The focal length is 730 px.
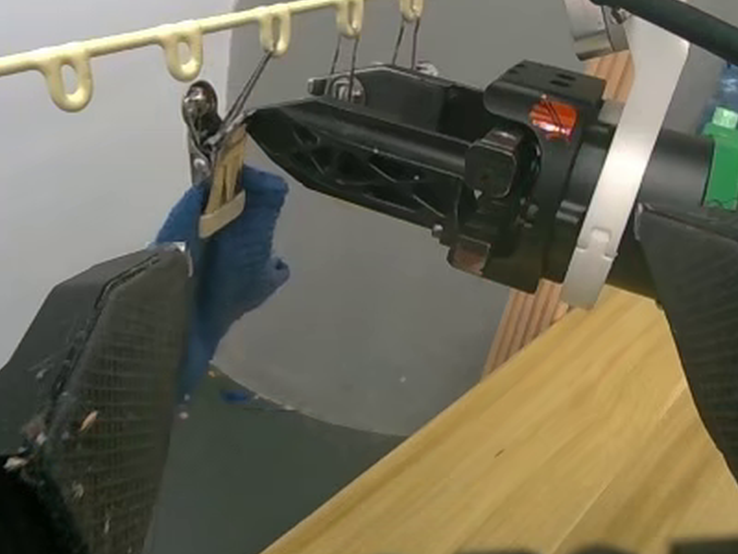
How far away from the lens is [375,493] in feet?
1.305

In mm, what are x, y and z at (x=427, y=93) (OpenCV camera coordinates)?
(18, -57, 222)

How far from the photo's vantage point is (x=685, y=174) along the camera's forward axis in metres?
0.185

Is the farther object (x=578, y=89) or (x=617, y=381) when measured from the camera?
(x=617, y=381)

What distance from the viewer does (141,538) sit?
3.22 inches

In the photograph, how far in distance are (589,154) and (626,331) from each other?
1.258 ft

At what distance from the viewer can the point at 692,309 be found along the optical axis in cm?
9.2

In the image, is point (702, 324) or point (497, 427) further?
point (497, 427)

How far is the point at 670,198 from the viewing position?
0.185 m

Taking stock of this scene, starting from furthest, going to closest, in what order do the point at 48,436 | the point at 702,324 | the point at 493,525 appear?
the point at 493,525 → the point at 702,324 → the point at 48,436

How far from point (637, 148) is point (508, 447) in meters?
0.288

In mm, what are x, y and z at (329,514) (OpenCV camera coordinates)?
(-21, 121, 385)

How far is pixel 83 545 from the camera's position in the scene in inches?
2.72

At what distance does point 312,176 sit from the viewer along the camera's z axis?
0.208 meters

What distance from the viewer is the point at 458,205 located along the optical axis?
19.3 cm

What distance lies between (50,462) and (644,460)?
0.437 metres

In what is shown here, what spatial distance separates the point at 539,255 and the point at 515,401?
0.949ft

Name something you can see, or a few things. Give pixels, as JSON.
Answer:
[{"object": "blue sock", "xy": [224, 268]}, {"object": "clip hanger", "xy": [126, 41]}]
